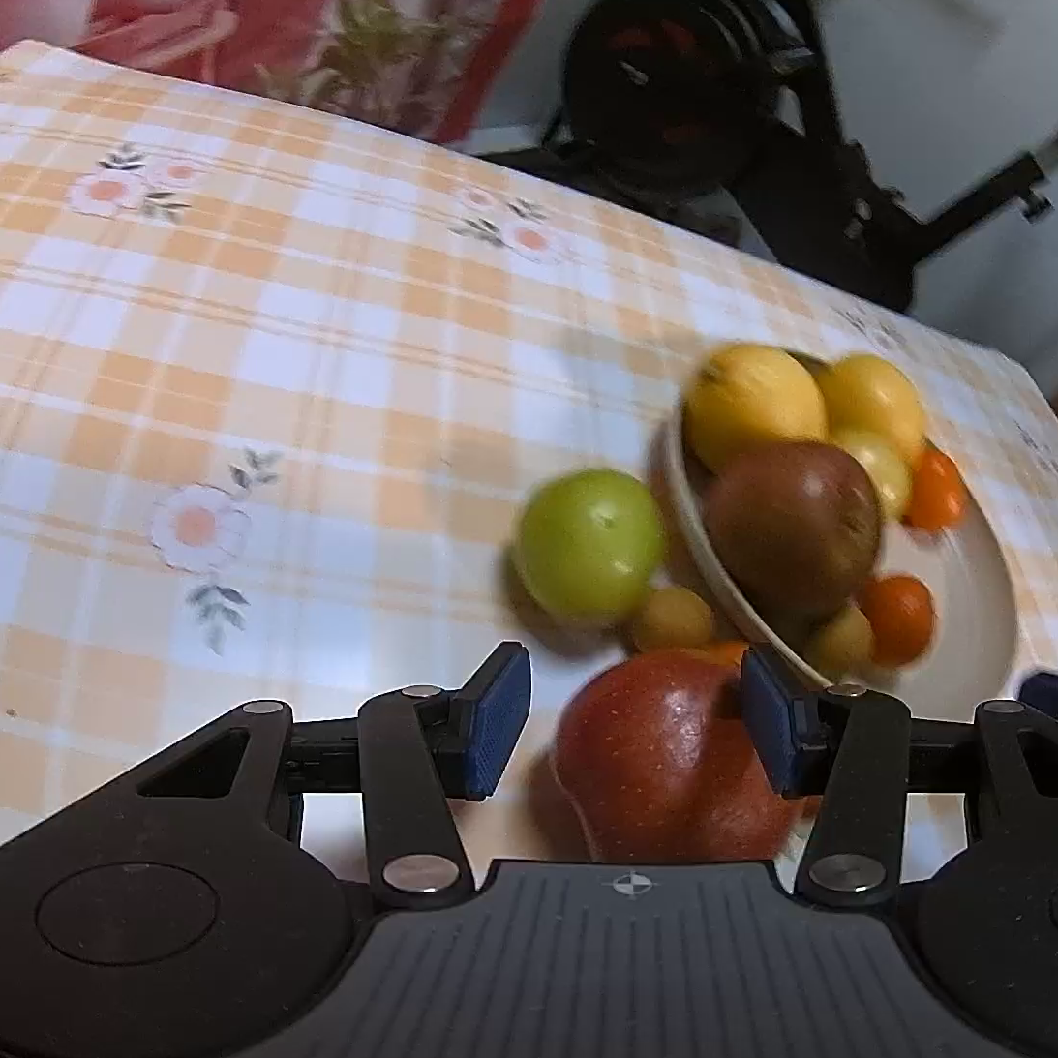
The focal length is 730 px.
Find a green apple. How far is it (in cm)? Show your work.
Pixel: (591, 534)
Edges: (552, 616), (623, 473)
Apparent size = √((623 − 552)² + (616 − 473)²) = 160 px
Real size ≈ 4.7 cm
Distance from the camera = focal length × real size ÷ apparent size = 730 × 4.7 ÷ 160 = 21.4 cm
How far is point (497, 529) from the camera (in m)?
0.235
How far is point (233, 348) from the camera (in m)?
0.222
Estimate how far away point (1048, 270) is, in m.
1.216
